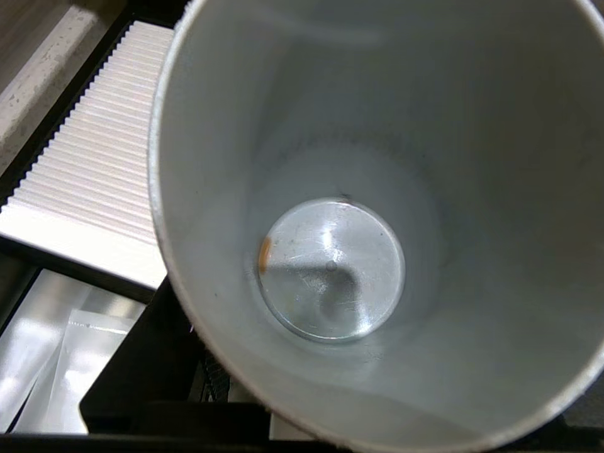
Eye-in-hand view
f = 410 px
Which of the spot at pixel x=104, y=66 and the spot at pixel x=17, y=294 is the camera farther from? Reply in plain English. The spot at pixel x=104, y=66 is the more distant one.
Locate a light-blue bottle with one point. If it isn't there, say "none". none
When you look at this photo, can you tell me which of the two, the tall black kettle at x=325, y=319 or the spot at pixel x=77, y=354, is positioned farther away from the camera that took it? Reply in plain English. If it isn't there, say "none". none
